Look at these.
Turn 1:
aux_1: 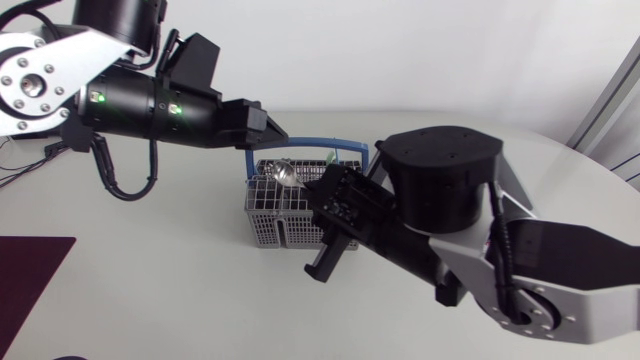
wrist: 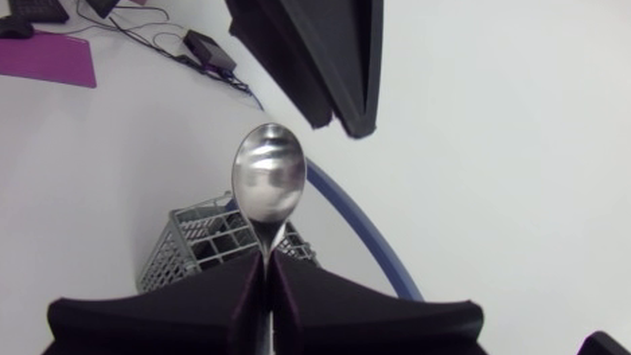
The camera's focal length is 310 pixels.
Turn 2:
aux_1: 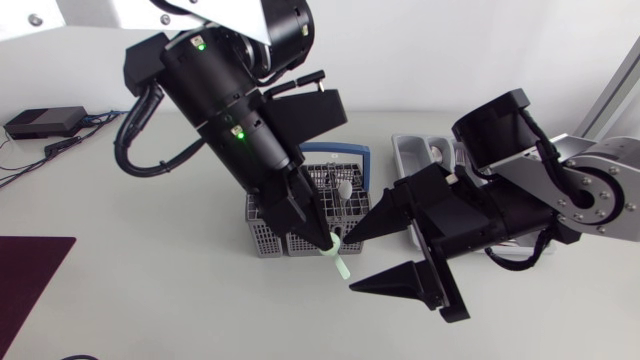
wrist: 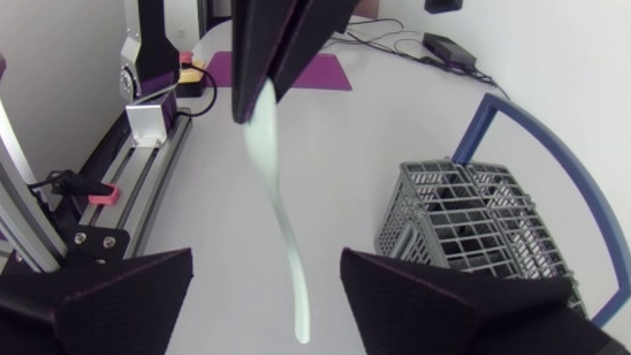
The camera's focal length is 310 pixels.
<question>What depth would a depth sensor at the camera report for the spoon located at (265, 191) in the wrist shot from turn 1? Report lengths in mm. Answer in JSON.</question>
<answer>{"estimate_mm": 109}</answer>
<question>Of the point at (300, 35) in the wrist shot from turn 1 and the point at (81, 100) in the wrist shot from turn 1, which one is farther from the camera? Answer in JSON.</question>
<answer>{"estimate": "point at (81, 100) in the wrist shot from turn 1"}</answer>
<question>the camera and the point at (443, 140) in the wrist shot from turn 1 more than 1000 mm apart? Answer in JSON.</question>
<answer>{"estimate": false}</answer>
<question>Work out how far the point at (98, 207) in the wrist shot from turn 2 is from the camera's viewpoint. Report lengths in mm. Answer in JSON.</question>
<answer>{"estimate_mm": 299}</answer>
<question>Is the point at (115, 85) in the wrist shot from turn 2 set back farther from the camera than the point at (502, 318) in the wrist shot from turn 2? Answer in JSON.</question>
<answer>{"estimate": true}</answer>
